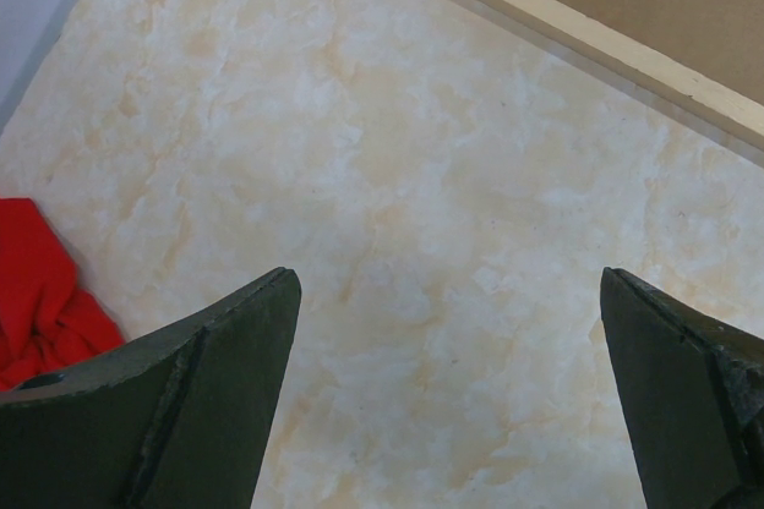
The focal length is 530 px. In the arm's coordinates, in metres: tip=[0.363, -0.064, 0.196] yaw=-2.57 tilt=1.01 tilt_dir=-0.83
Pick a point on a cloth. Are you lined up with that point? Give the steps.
Cloth: pixel (12, 322)
Spot straight below the gripper: (524, 281)
Offset right in the image ≈ -0.322 m
Offset up in the image ≈ -0.029 m
Image right, in the arm's axes = (cos(yaw), sin(yaw)) = (cos(-2.57), sin(-2.57)) = (-0.841, -0.541)
Image up, in the arm's axes = (-sin(yaw), cos(yaw)) = (0.541, -0.841)
Move = offset right × image right + offset up × image up = -0.322 × (-0.841, -0.541) + (-0.029) × (0.541, -0.841) = (0.255, 0.199) m
Goal = tip + move = (0.363, -0.064) + (0.255, 0.199) = (0.618, 0.135) m
Distance to move = √(0.255² + 0.199²) = 0.323 m
Lined up (within 0.02 m)? 0.323 ≥ 0.02, so no
